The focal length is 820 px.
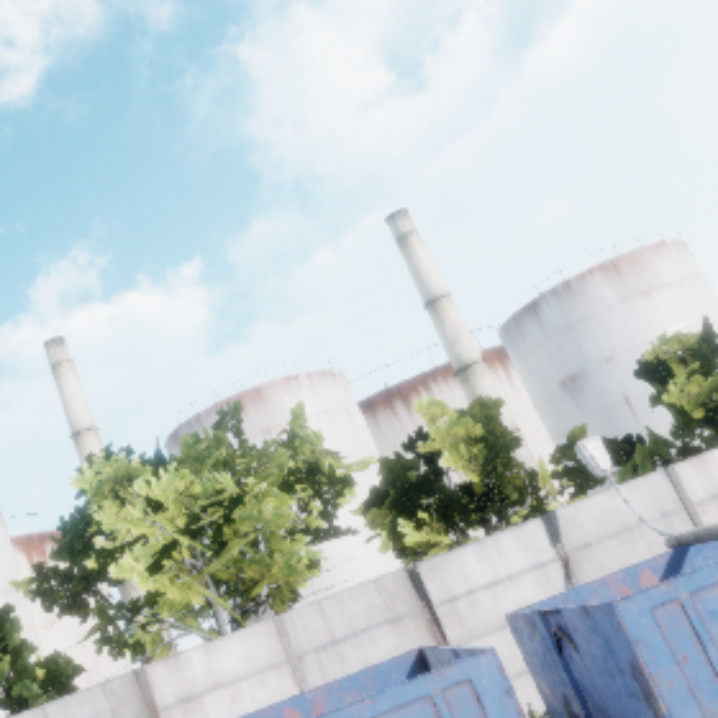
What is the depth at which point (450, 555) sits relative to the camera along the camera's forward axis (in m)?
17.8

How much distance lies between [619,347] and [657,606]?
45047mm

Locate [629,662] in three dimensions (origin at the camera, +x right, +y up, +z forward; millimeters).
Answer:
(3335, -3927, 10976)

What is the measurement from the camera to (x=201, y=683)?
16.3 meters

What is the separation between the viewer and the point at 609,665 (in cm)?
1158

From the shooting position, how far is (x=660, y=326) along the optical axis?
178ft

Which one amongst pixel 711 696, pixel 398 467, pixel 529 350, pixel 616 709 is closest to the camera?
pixel 711 696

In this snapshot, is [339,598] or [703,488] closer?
[339,598]

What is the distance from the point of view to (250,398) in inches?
1933

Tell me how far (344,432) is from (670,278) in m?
22.5

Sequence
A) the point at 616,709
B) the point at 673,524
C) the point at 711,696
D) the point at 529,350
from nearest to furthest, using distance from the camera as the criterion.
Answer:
the point at 711,696 < the point at 616,709 < the point at 673,524 < the point at 529,350

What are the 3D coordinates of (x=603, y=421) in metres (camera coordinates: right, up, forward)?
(14.69, -4.24, 54.57)

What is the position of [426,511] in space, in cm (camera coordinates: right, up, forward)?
(141, -356, 1905)

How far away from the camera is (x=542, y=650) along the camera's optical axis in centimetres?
1379

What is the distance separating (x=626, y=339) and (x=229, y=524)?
1582 inches

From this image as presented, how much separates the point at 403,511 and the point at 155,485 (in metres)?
5.83

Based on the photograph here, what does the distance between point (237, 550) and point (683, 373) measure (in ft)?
42.0

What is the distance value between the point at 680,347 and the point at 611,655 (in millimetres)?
14960

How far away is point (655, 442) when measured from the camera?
24.8 meters

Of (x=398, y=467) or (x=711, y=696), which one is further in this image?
(x=398, y=467)

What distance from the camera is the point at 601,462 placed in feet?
58.0

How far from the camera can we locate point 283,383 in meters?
49.9

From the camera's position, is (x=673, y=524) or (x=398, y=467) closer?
(x=673, y=524)
